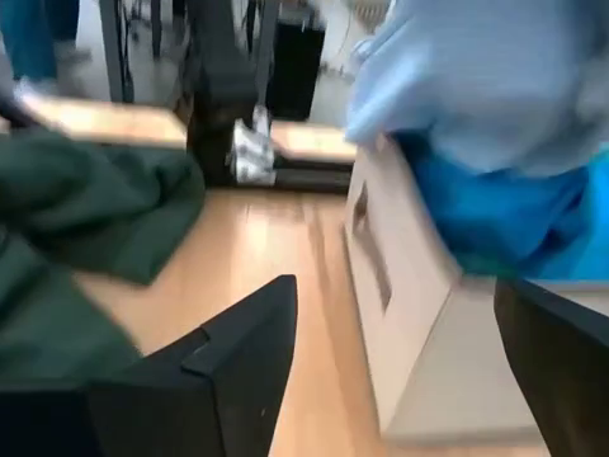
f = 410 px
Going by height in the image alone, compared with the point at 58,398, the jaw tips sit higher.
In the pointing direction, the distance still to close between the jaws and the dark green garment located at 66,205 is 10.7 inches.
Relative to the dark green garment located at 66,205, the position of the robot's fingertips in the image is lower.
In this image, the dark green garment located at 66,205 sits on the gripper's left.
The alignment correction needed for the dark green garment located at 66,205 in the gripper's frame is 11.1 inches to the left and 2.4 inches down.
